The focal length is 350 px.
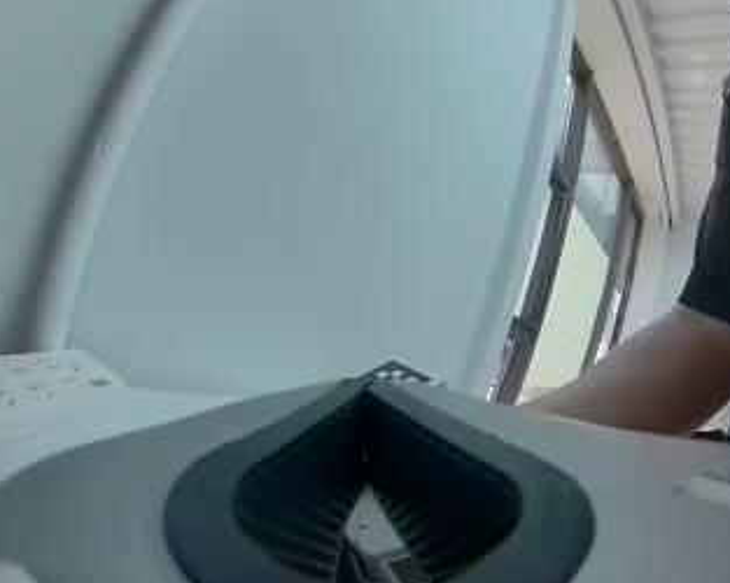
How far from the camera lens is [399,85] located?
22.57 inches

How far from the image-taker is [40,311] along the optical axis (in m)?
0.31

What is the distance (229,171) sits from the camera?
1.430 ft

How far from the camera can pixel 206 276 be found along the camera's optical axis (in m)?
0.46

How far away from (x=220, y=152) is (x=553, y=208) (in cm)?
190.4

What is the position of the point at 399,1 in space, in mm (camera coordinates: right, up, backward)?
(70, 540, -517)

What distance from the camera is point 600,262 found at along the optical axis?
2725 millimetres

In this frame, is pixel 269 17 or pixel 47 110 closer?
pixel 47 110

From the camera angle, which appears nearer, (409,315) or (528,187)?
(409,315)

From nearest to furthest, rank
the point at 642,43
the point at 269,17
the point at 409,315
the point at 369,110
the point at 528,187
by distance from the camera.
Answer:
the point at 269,17, the point at 369,110, the point at 409,315, the point at 528,187, the point at 642,43

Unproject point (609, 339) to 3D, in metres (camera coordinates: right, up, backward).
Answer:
(2.688, -0.634, -3.541)

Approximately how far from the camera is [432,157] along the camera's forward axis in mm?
674

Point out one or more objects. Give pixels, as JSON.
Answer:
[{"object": "power strip", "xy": [3, 395]}]

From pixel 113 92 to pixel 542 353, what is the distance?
8.008ft

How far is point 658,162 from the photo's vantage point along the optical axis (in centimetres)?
243.2

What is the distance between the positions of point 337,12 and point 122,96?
0.37 m

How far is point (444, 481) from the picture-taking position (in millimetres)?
85

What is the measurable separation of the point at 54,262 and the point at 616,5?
2.39 meters
